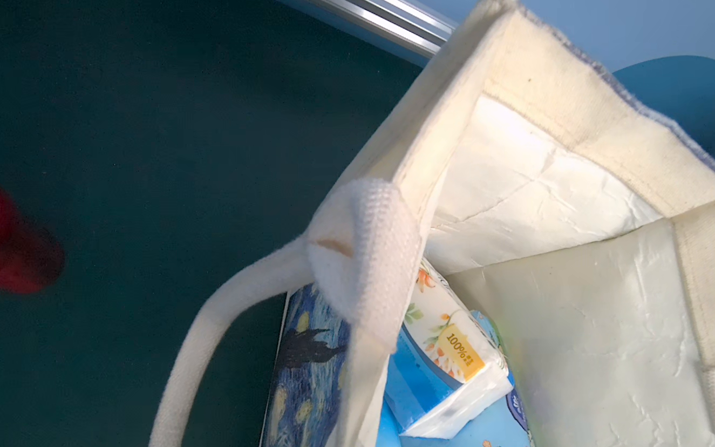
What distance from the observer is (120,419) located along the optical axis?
10.64 inches

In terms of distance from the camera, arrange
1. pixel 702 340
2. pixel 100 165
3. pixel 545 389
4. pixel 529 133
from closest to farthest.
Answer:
pixel 529 133 < pixel 702 340 < pixel 545 389 < pixel 100 165

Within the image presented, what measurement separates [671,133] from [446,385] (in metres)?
0.14

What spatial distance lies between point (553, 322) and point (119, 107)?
385mm

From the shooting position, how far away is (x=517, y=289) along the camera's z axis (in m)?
0.27

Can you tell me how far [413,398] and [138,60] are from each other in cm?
35.3

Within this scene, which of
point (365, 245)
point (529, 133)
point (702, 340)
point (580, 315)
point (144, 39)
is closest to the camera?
point (365, 245)

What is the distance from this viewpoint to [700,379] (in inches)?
7.02

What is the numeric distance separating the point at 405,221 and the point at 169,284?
27.6cm

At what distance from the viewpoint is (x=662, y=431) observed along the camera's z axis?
190mm

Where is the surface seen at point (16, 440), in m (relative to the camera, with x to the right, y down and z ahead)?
(-0.233, 0.140, 0.247)

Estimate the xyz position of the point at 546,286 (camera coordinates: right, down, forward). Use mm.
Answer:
(136, 43, 249)

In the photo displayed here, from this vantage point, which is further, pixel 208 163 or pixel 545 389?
pixel 208 163

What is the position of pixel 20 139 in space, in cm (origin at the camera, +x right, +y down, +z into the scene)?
(-25.5, -5.8, 29.9)

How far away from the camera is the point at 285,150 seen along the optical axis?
38.2 centimetres

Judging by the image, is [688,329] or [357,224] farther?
[688,329]

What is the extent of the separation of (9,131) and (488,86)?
13.81 inches

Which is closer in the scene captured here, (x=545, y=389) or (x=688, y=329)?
(x=688, y=329)

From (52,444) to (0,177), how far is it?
18.5cm

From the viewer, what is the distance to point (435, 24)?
42.0 cm

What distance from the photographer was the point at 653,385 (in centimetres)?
19.5

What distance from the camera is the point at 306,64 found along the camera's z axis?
0.42 m

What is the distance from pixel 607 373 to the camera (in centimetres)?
21.5
